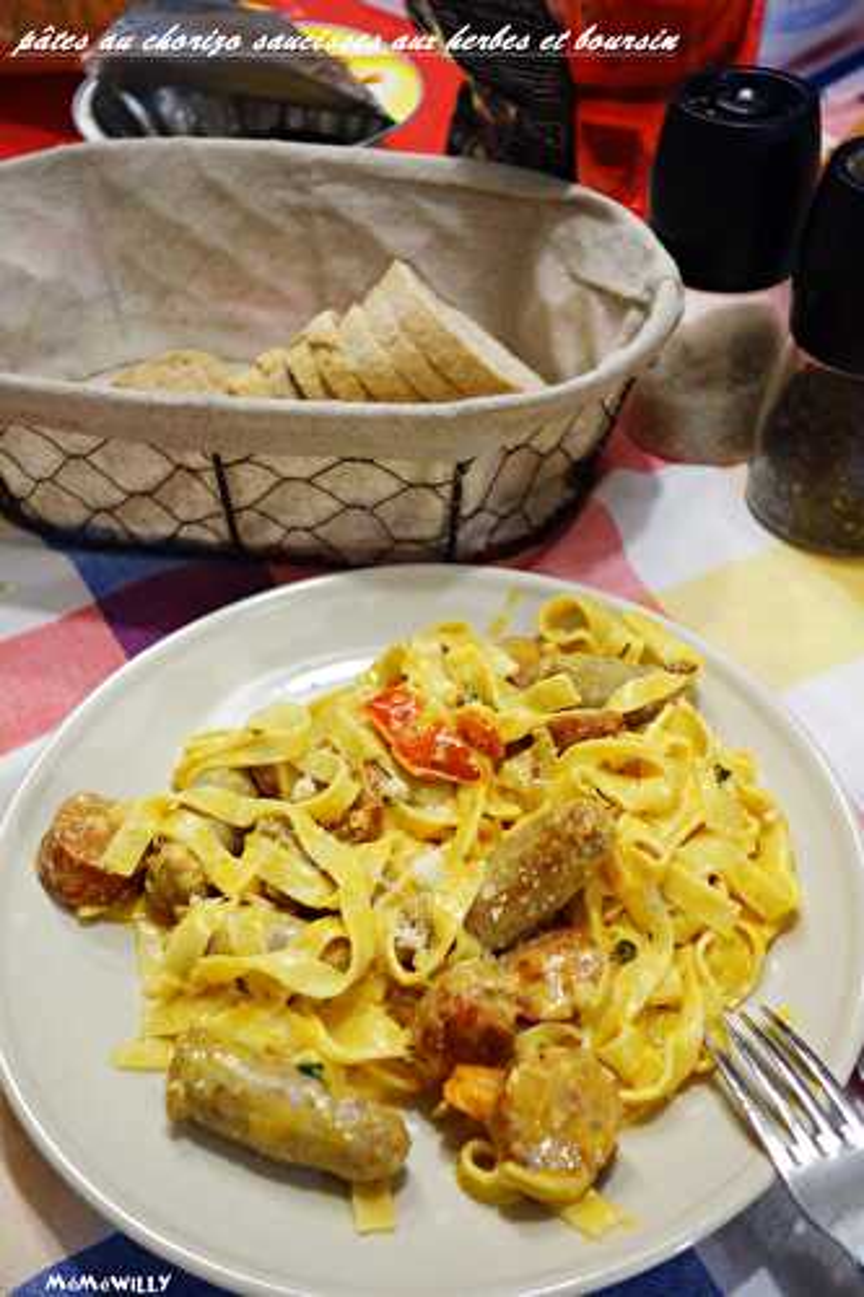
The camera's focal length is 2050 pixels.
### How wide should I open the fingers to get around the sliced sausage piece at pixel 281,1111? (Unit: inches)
I'd put it at 0.9 inches.

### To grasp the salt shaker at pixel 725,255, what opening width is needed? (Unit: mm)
48 millimetres or so.

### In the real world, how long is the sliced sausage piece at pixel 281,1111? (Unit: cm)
Around 6.3 centimetres long.

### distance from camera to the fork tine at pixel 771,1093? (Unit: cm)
52.3 centimetres from the camera.

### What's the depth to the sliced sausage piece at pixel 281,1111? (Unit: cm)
51.8 centimetres.

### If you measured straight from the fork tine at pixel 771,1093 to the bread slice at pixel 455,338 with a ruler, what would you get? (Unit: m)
approx 0.275 metres

